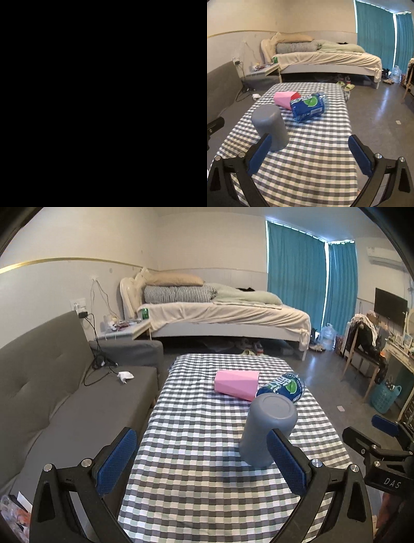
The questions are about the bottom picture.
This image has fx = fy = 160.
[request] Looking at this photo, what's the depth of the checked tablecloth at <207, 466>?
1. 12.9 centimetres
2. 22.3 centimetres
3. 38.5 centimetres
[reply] 2
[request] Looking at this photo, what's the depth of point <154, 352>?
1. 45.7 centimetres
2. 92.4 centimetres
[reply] 2
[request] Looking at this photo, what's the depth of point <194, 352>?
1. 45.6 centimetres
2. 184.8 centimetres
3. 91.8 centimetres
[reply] 2
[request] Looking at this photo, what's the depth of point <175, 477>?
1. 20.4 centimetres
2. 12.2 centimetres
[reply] 1
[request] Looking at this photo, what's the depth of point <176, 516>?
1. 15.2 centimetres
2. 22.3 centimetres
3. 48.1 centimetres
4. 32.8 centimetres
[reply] 1
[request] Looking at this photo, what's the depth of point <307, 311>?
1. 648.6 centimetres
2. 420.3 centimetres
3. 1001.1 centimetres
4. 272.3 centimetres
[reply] 4
